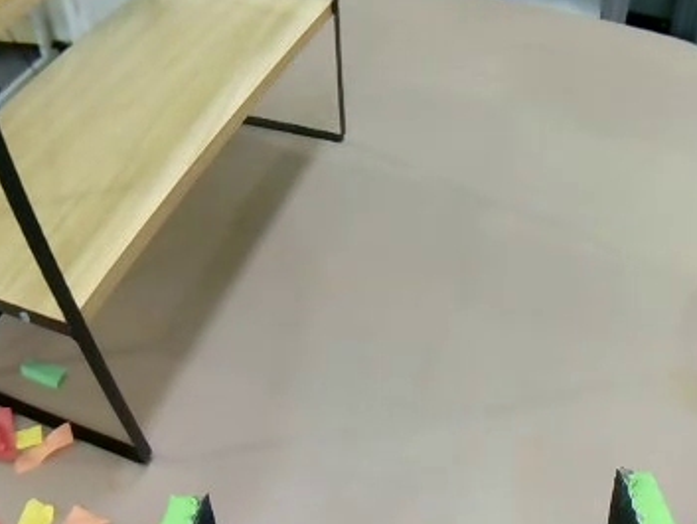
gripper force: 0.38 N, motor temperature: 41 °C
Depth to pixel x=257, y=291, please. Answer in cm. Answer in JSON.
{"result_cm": 60.5}
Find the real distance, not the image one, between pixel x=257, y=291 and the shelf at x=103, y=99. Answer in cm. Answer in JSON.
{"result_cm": 20.4}
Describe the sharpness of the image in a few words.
Slightly soft and blurry.
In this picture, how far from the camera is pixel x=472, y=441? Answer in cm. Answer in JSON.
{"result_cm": 50.0}
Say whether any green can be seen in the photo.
Yes, there is some green in the photo.
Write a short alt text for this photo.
A wooden board on a black metal frame stands on a pale floor, with colourful scraps at the lower left.
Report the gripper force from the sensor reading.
0.38 N
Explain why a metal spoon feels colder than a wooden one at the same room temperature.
Metal conducts heat away from your hand faster than wood does.
